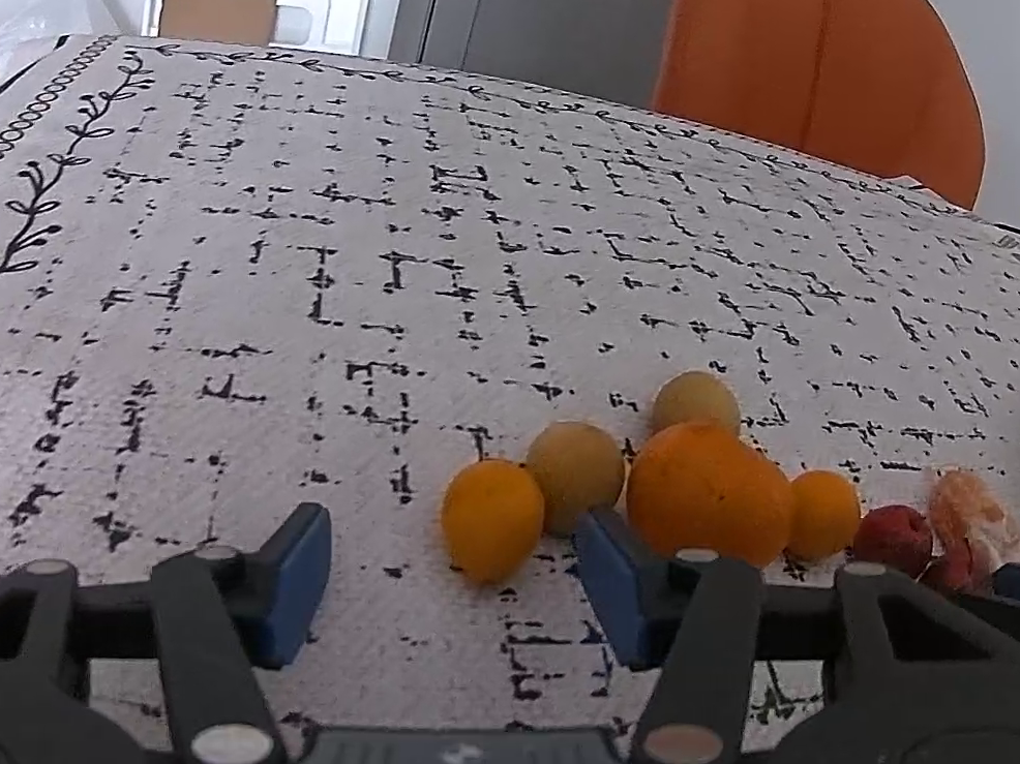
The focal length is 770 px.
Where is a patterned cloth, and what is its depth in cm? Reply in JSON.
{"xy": [176, 295], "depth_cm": 22.1}
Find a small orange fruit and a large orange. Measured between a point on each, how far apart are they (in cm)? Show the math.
Small orange fruit: at (492, 514), depth ≈ 16.6 cm
Large orange: at (699, 490), depth ≈ 16.8 cm
Gap across the image ≈ 4.8 cm
Depth gap = 16.8 - 16.6 = 0.2 cm
Total distance = √(gap across the image² + depth gap²) = √(4.8² + 0.2²) = 4.8 cm
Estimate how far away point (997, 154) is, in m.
1.00
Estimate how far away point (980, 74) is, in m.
1.04
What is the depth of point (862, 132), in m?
0.77
